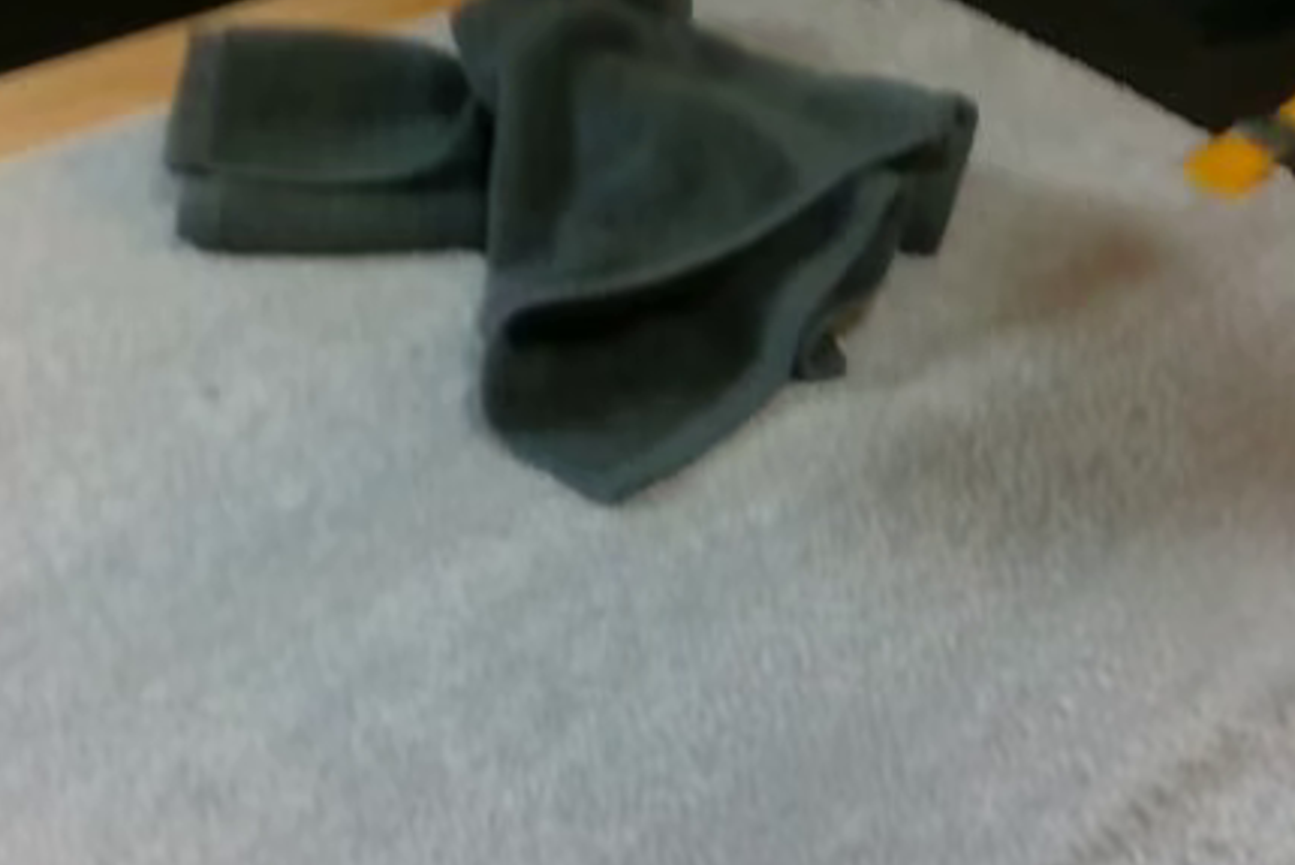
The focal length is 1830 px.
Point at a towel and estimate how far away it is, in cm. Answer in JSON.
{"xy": [688, 203], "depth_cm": 57.7}
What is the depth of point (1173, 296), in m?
0.594
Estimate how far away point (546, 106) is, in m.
0.565
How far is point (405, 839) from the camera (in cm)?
40.3
